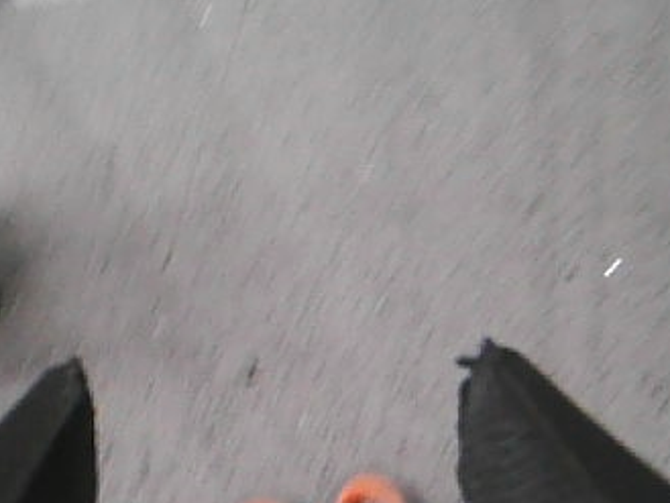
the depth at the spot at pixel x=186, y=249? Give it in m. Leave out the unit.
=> 0.454
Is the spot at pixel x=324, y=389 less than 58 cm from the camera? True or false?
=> true
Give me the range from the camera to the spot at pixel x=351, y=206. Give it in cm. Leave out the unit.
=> 44.5
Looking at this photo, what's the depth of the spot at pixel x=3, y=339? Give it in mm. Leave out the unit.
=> 446
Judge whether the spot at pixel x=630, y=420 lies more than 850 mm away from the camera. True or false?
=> false
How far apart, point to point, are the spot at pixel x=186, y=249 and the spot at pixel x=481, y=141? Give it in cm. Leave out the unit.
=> 14.2
